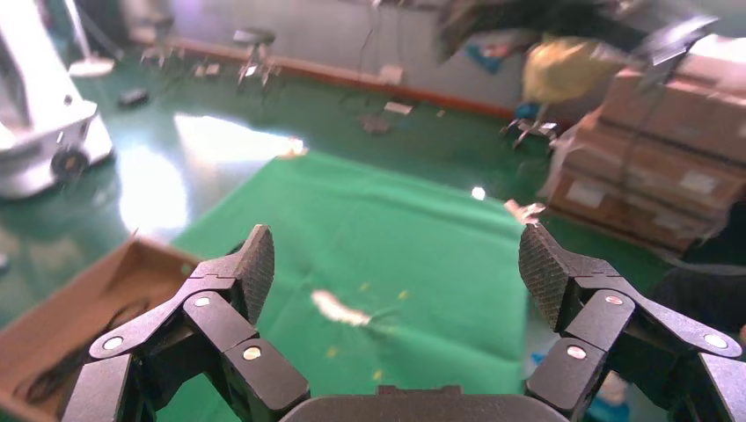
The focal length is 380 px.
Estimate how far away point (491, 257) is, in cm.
69.3
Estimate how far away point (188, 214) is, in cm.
193.7
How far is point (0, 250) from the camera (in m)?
1.631
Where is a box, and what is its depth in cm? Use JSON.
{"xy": [690, 116], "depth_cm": 165.6}
